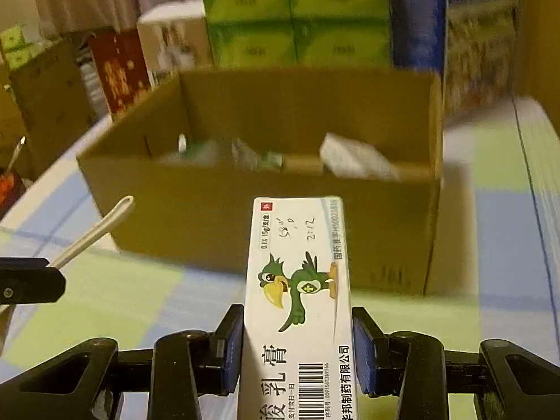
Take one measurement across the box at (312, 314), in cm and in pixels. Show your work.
Physical size ~ 3.3 cm
Edges: (245, 316), (350, 313)
Apparent size = sqrt((350 - 245)**2 + (316 - 313)**2) = 105 px
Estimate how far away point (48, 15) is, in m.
1.56
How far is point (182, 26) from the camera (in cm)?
57.0
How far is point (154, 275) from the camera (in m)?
0.41
